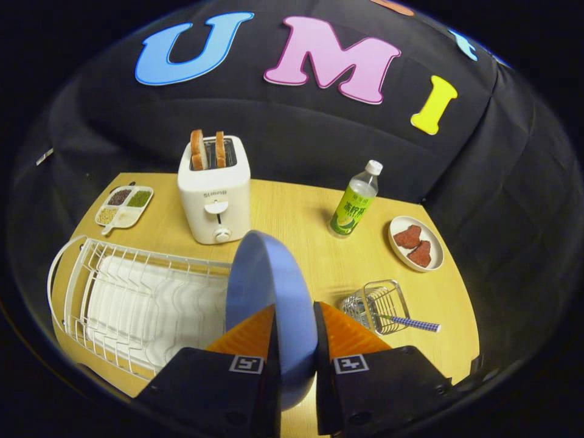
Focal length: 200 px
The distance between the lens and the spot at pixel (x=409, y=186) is 77.3 centimetres.
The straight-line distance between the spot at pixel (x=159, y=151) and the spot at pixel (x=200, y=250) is 42.8 centimetres.
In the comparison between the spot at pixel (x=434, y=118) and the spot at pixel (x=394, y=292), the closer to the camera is the spot at pixel (x=394, y=292).
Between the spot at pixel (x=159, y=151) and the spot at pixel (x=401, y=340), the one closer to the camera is the spot at pixel (x=401, y=340).
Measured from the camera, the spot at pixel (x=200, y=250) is 36.9 centimetres away.
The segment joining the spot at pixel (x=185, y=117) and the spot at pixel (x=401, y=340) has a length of 82.3 centimetres.
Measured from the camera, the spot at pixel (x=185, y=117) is 43.8 centimetres away.
